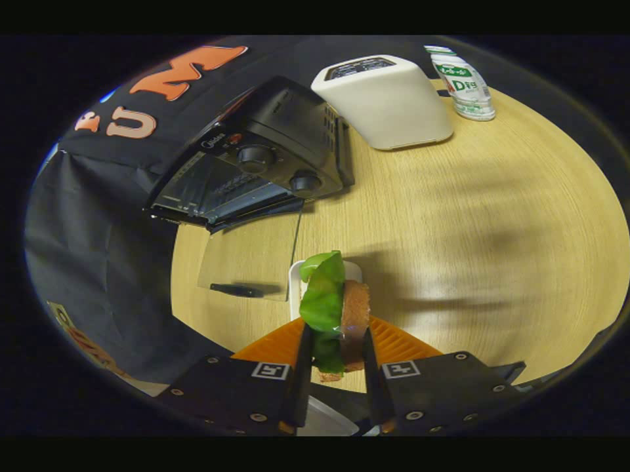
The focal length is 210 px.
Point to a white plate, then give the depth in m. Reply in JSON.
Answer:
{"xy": [294, 288], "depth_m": 0.229}

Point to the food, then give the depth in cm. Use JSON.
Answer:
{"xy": [334, 308], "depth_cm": 11.7}

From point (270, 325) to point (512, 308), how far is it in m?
0.320

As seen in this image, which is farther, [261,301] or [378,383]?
[261,301]

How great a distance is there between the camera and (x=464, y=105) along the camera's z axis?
189 mm

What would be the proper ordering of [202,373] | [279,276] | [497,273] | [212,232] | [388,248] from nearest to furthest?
[202,373] → [497,273] → [388,248] → [279,276] → [212,232]

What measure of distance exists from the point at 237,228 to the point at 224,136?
29.5 centimetres

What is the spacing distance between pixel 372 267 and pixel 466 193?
0.490 feet

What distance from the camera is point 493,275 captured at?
6.01 inches

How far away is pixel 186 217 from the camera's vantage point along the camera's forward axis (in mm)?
411

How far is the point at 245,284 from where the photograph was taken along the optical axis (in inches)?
14.19

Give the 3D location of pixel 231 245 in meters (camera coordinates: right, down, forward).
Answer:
(-0.176, 0.021, 0.427)

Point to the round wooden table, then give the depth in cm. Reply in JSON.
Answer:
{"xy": [468, 216], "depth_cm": 18.5}

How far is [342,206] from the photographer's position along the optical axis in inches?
11.35

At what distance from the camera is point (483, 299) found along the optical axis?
15.2cm

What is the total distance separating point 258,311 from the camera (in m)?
0.322

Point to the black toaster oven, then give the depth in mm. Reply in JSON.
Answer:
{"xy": [265, 157], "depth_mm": 185}

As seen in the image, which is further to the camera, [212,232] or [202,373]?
[212,232]

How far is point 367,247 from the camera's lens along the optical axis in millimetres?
247

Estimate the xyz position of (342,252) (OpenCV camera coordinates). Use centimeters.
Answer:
(3.4, 2.4, 26.5)

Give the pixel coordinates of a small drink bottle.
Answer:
[465, 82]

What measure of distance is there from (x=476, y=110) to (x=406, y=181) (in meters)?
0.177

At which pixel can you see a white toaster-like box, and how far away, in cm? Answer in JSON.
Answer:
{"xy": [387, 101], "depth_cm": 17.7}
